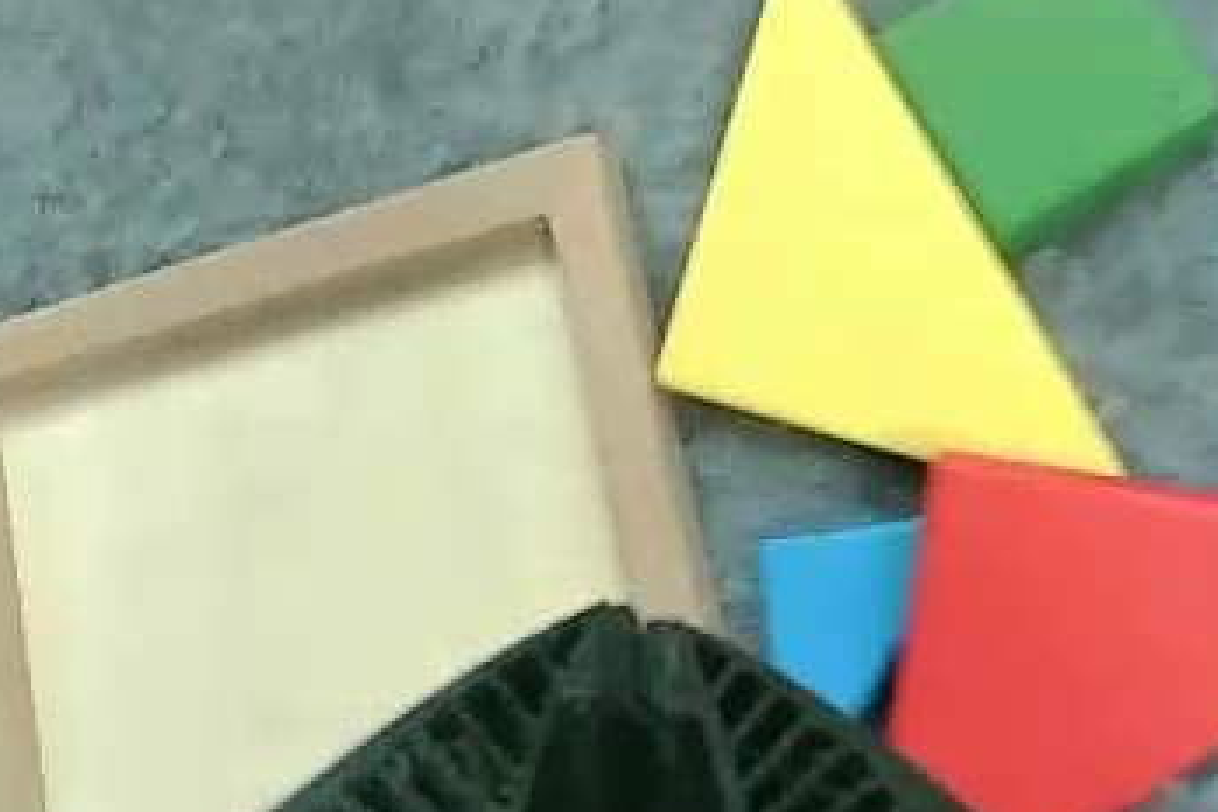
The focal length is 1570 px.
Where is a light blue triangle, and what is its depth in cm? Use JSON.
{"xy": [838, 582], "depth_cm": 20.6}
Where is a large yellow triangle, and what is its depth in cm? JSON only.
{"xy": [855, 309], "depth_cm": 21.1}
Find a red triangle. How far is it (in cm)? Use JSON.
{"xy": [1111, 624], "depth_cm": 18.9}
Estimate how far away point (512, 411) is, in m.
0.23
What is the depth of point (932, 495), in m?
0.19
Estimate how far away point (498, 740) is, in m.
0.11
